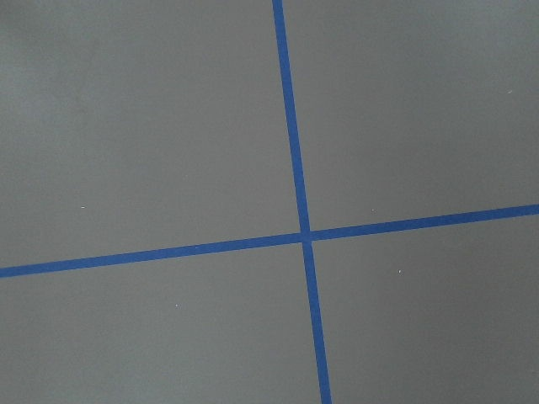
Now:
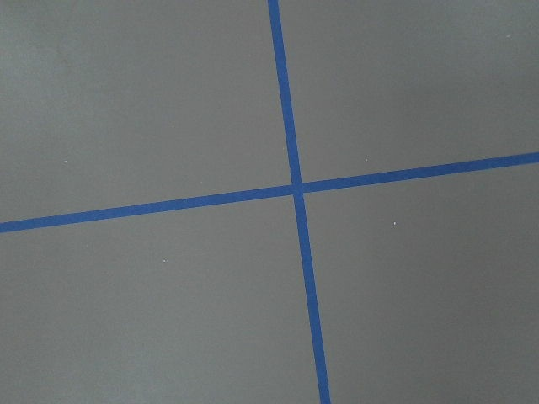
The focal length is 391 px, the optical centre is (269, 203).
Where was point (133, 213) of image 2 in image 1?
[147, 258]
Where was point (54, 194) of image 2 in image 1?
[70, 239]
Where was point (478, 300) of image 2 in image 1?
[481, 346]
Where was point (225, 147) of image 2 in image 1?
[236, 196]
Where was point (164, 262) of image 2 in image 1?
[176, 306]
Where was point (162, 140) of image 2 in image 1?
[176, 188]
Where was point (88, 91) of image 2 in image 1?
[105, 140]
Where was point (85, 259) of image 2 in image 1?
[99, 302]
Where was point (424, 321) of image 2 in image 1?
[429, 366]
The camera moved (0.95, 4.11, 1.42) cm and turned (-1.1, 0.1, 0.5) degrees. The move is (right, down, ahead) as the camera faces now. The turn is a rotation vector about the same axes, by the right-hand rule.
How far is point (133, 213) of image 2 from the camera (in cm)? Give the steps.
Match in image 1: (147, 258)
Lens distortion: small
Without the rotation = (147, 258) rotated by (1.1, -0.1, -0.5) degrees = (147, 251)
Parallax in y = 251 − 213 = 38 px
Pixels from centre = 251 − 203 = 48 px
Depth = (focal length × move down − pixels from centre × move ahead) ÷ parallax = (391 × 4.11 − 48 × 1.42) ÷ 38 = (1607.01 − 68.16) ÷ 38 = 1538.85 ÷ 38 = 40.5 cm
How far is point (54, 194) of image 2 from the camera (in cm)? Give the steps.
Match in image 1: (70, 239)
Lens distortion: small
Without the rotation = (70, 239) rotated by (1.1, -0.1, -0.5) degrees = (70, 233)
Parallax in y = 233 − 194 = 39 px
Pixels from centre = 233 − 203 = 30 px
Depth = (focal length × move down − pixels from centre × move ahead) ÷ parallax = (391 × 4.11 − 30 × 1.42) ÷ 39 = (1607.01 − 42.6) ÷ 39 = 1564.41 ÷ 39 = 40.1 cm
